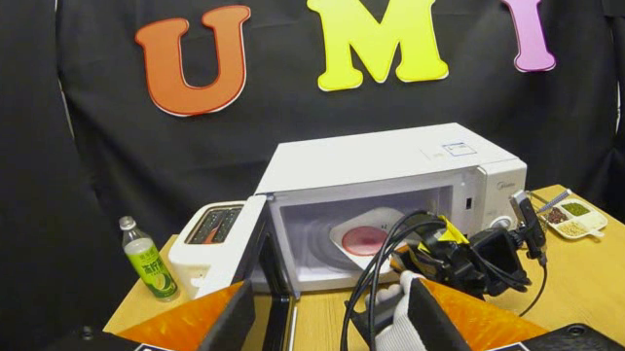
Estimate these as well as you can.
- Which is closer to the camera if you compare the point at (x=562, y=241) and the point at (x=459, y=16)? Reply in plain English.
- The point at (x=562, y=241) is nearer.
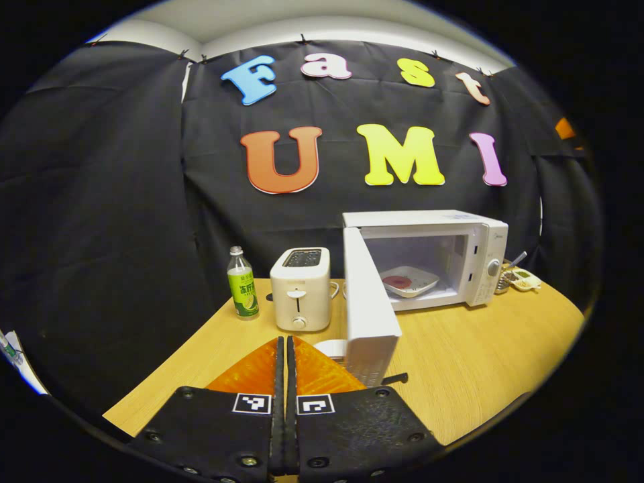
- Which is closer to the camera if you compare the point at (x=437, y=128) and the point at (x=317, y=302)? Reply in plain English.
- The point at (x=317, y=302) is nearer.
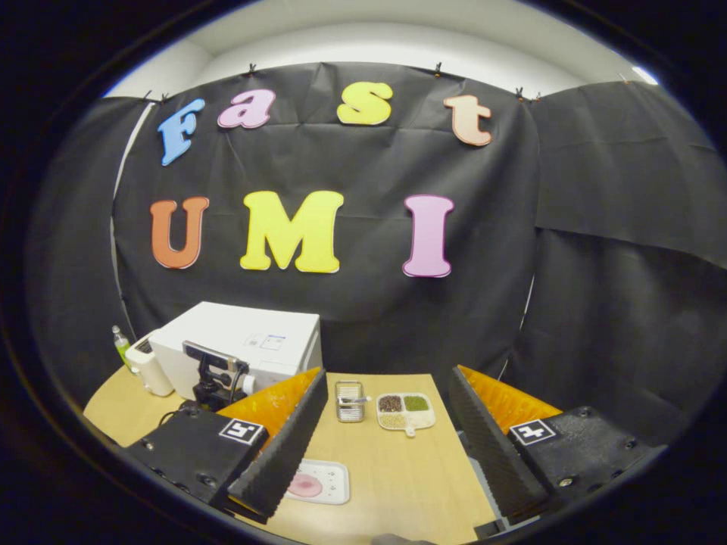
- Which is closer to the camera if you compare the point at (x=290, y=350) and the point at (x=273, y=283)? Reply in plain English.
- The point at (x=290, y=350) is nearer.
